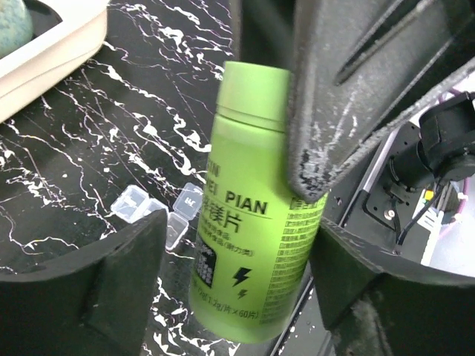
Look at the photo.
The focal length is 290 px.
Q: Which is more near to the fingers, the bottle at (257, 230) or the green lid? Answer in a sentence.
A: The bottle is the nearer one.
